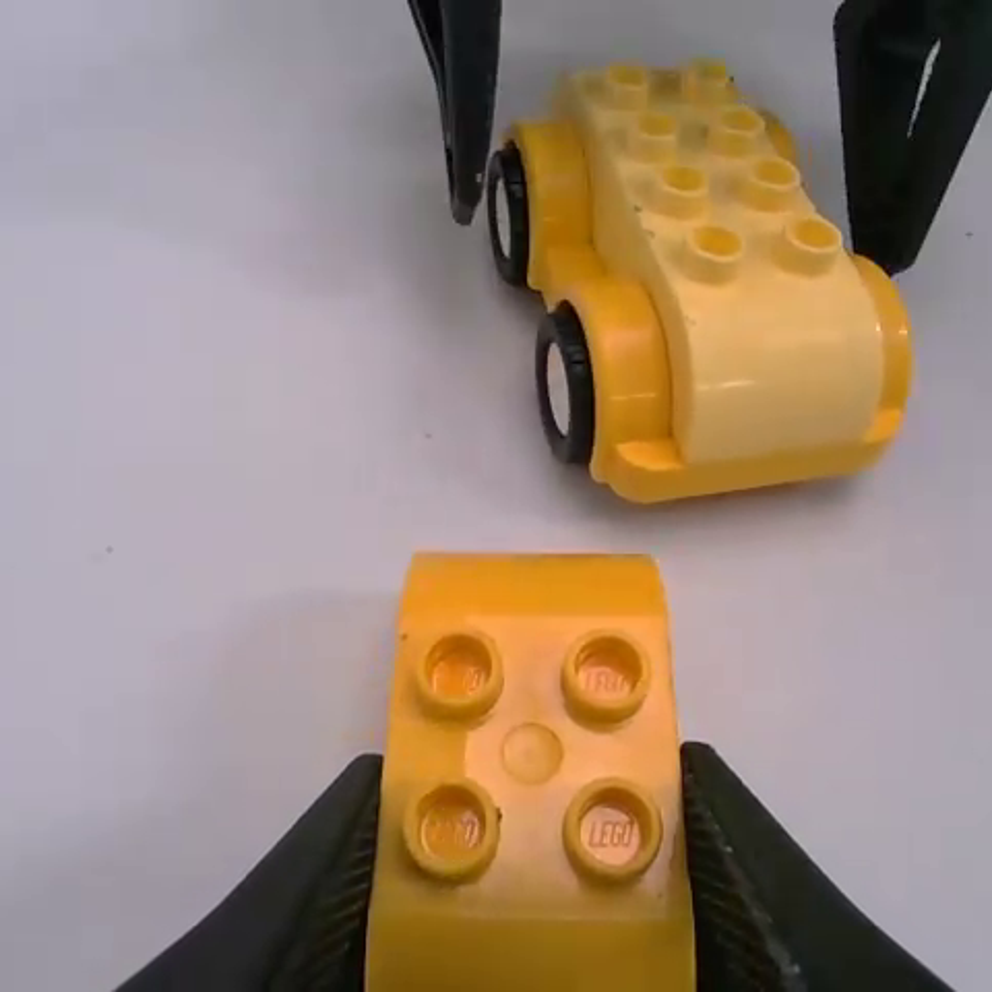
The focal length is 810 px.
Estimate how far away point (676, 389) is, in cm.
12.5
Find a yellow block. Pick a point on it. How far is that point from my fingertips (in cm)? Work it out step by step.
Where the fingertips would meet: pixel (532, 796), depth ≈ 9.5 cm
Yellow block: pixel (532, 835), depth ≈ 8.2 cm
Ahead = object depth - fingertip depth = 8.2 - 9.5 = -1.3 cm
Right of the fingertips ≈ 0.0 cm
Down from the fingertips ≈ 0.0 cm
Distance = √(ahead² + right² + down²) = √((-1.3)² + 0.0² + 0.0²) = 1.3 cm
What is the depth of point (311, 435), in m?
0.150
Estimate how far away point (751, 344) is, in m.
0.120
